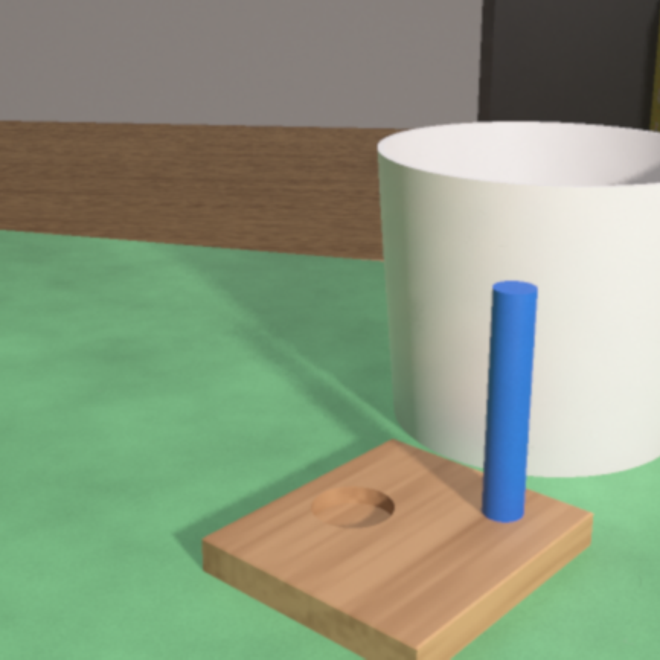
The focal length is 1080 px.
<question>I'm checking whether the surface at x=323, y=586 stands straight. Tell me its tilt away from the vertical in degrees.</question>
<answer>90</answer>
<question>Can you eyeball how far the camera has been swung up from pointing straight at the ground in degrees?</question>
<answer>70</answer>
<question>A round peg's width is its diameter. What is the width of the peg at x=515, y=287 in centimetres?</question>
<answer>1</answer>
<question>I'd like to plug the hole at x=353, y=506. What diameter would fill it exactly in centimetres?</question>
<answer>2</answer>
